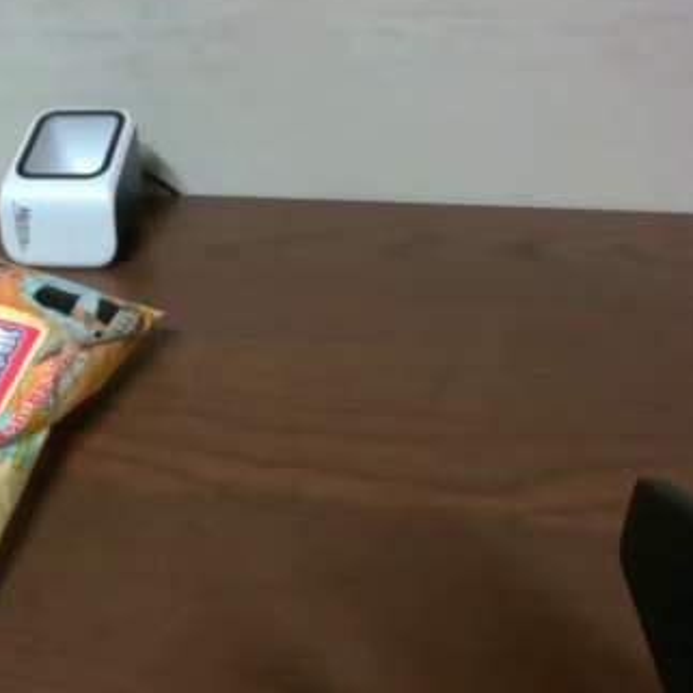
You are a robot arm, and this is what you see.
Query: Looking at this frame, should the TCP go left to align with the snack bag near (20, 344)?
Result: Yes
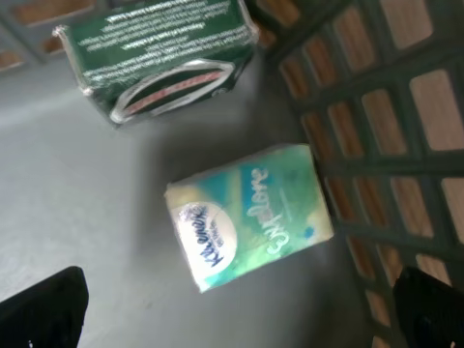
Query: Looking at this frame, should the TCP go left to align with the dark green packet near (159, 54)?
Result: Yes
